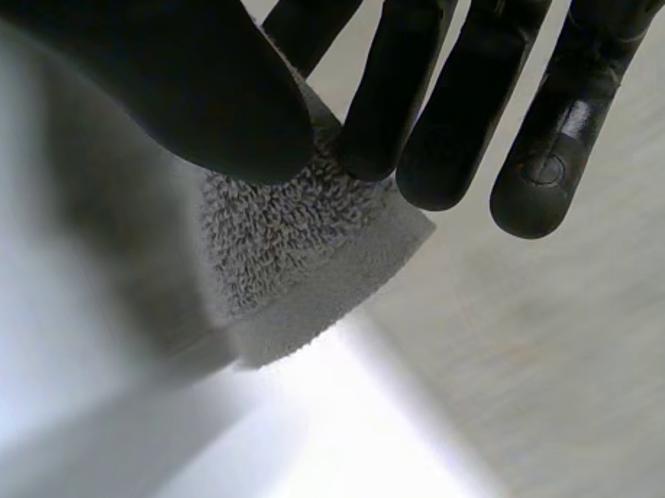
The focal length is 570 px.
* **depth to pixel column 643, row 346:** 54.1 centimetres
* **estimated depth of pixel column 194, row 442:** 42.4 centimetres
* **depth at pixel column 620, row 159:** 52.8 centimetres
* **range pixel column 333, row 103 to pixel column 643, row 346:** 40.3 centimetres
